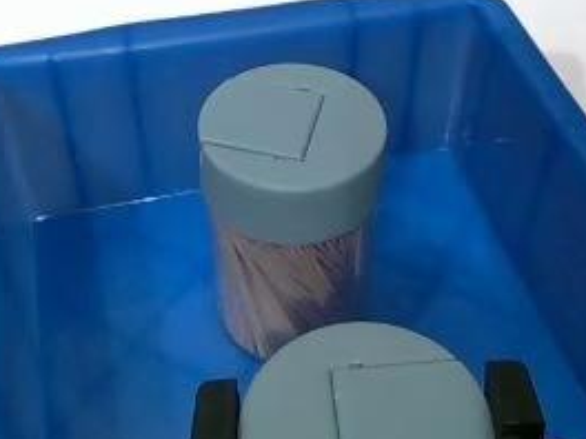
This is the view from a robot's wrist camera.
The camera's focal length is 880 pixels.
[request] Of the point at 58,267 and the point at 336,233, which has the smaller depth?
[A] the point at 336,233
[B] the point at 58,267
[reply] [A]
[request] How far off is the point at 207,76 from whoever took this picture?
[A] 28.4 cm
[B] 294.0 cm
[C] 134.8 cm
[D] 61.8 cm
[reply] [A]
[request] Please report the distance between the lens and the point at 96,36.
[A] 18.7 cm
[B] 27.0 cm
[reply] [B]
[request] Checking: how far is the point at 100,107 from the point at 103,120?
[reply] 0.6 cm
